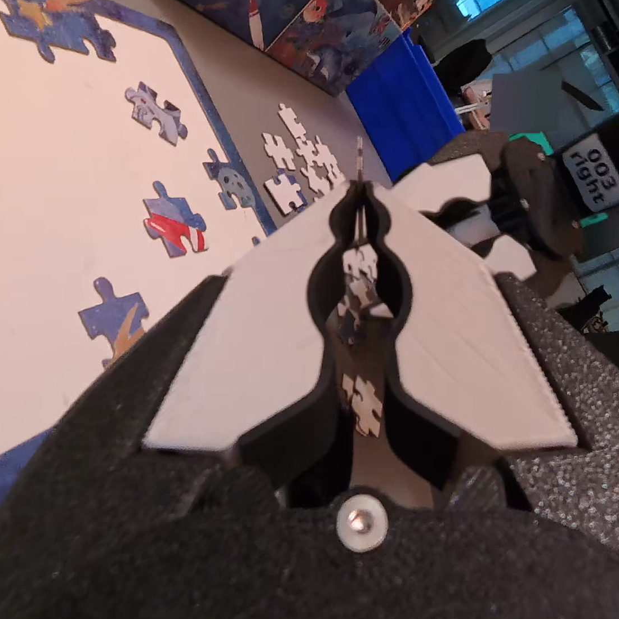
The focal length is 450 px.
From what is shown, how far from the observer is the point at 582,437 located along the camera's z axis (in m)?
0.064

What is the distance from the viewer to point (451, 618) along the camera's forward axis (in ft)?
0.161

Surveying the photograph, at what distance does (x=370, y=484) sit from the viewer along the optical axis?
0.945 ft

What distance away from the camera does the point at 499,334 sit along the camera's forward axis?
7.9cm

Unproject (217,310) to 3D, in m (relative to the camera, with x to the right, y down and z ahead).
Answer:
(-0.016, -0.001, 0.090)

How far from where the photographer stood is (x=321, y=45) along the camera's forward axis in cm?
43.3

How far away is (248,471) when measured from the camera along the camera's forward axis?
0.066 meters

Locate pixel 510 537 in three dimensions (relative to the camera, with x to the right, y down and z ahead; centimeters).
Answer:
(2.3, 2.4, 5.3)

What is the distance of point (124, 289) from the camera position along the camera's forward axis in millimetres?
200

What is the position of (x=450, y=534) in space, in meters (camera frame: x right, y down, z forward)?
(0.017, 0.024, 0.054)

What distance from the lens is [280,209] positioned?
0.322 meters

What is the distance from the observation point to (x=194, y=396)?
0.076m
